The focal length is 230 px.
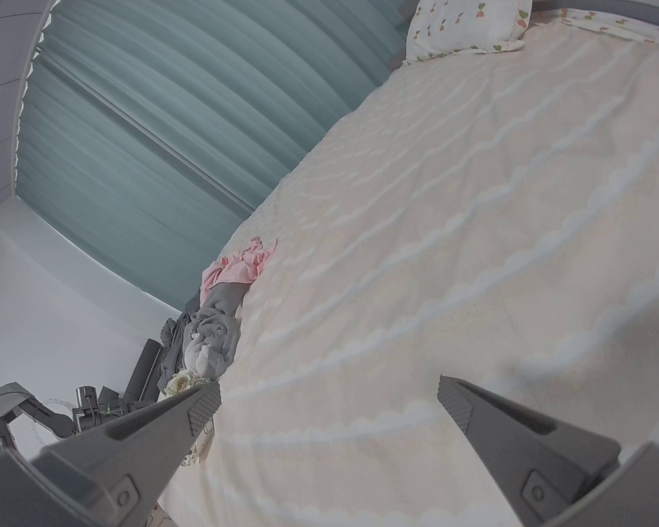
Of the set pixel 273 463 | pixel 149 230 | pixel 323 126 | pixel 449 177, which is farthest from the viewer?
pixel 149 230

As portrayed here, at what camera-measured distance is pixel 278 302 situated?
398mm

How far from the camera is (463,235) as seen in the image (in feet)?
0.663

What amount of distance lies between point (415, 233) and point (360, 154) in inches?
14.09

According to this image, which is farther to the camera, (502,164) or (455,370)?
(502,164)

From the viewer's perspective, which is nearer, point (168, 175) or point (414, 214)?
point (414, 214)

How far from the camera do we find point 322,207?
507 mm

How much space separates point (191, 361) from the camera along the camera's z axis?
0.418 meters

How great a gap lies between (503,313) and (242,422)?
1.116 ft

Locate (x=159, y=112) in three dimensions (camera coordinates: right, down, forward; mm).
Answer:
(-1105, -1005, 1132)

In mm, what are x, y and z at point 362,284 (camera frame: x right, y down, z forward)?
(39, 25, 268)

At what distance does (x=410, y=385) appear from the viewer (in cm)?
16.3

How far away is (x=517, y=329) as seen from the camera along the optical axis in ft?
0.416

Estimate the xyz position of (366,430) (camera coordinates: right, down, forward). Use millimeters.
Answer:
(31, 136, 162)

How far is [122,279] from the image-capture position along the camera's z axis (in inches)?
77.13

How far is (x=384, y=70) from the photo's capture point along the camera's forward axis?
3.781ft

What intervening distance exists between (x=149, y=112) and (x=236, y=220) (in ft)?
3.312

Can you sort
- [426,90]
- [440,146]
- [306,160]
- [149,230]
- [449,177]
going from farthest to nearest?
[149,230] → [306,160] → [426,90] → [440,146] → [449,177]

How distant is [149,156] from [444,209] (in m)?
1.903

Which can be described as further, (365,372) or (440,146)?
(440,146)

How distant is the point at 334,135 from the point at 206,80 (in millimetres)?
961

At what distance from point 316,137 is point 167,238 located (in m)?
1.495

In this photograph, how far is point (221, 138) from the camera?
4.305 ft
